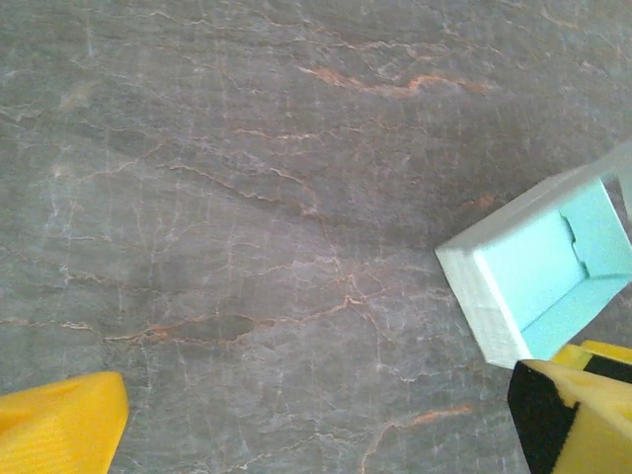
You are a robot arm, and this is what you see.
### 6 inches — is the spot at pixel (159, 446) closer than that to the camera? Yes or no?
no

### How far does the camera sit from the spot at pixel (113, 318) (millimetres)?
~219 millimetres

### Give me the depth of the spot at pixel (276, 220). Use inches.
~10.2 inches

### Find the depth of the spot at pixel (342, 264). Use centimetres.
~27.3 centimetres

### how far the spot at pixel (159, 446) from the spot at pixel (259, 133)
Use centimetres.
~20.1 centimetres

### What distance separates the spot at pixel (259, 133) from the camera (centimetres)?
~26.1 centimetres

